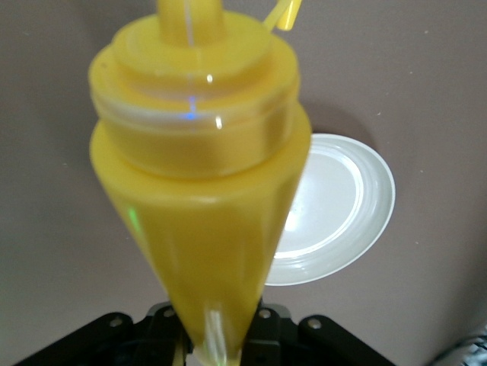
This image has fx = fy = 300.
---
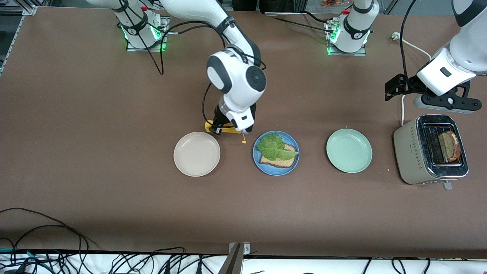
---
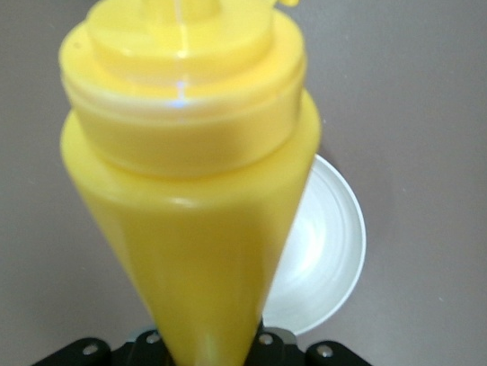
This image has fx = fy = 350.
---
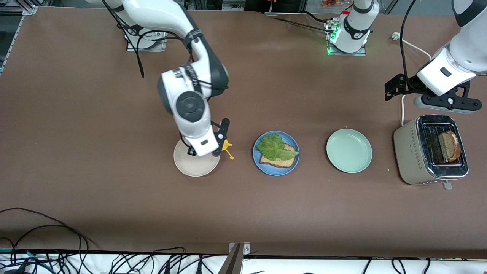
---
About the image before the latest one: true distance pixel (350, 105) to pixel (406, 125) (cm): 5.4
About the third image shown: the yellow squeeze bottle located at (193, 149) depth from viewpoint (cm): 7.1
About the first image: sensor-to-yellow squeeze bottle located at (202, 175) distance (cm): 16.2
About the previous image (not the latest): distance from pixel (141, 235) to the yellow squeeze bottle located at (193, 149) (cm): 2.1
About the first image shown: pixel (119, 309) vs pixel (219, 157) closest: pixel (219, 157)
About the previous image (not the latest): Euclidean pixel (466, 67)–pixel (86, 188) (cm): 32.7
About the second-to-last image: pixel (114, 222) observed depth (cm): 7.7
